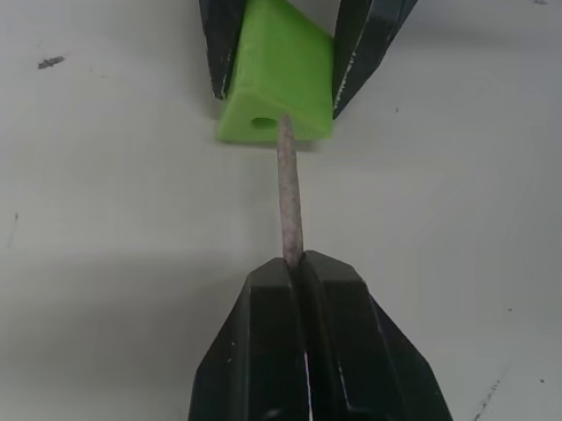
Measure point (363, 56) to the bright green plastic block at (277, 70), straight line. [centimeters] 2.3 cm
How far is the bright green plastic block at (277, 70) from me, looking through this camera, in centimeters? 11.1 cm
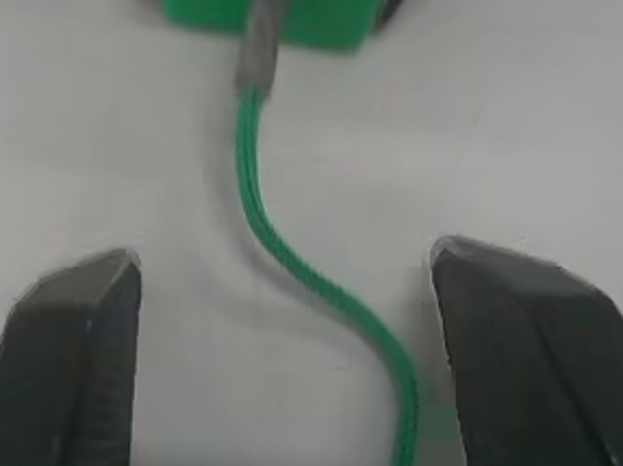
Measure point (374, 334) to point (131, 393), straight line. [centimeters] 3.3 cm
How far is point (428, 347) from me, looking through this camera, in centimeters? 10.5 cm
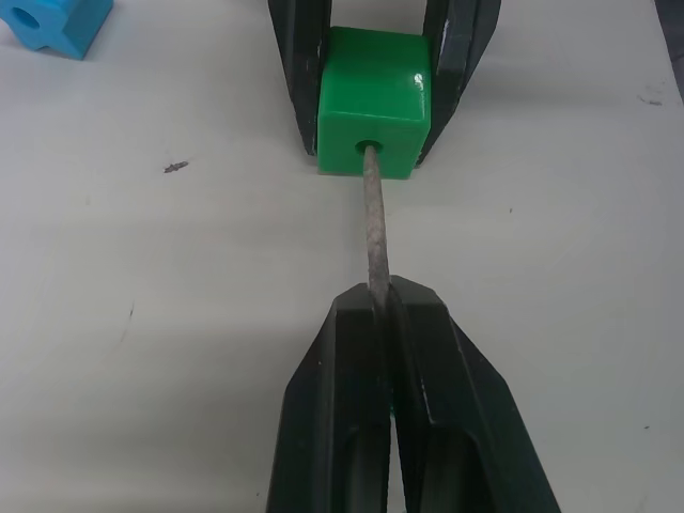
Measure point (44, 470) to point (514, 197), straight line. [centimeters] 14.5 cm
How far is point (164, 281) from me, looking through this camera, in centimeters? 11.7 cm
